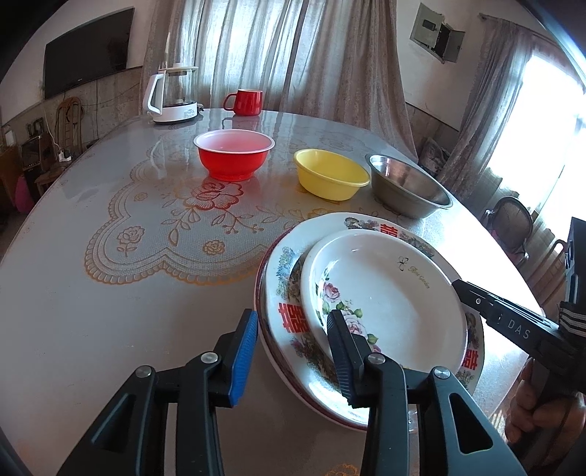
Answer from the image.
The surface at x=231, y=140 vs the red bowl: is the first one farther from the camera? Return JSON.
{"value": true}

Find a red mug. Give the pixel, then the depth in cm. Return JSON.
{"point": [245, 101], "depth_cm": 56.7}

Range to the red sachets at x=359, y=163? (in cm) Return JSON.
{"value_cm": null}

distance from the surface at x=253, y=108 to the surface at x=381, y=140? (in cm) Return JSON.
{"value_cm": 48.9}

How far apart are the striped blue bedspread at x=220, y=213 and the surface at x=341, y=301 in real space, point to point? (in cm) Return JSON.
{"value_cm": null}

Locate the small rose-patterned plate and estimate the distance from the camera (cm). Return JSON.
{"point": [385, 293], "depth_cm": 18.6}

Find a larger plate and give the pixel. Return JSON.
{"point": [282, 278]}

I'd like the distance from the camera to the surface at x=400, y=309. (in cm) Return JSON.
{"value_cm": 17.7}

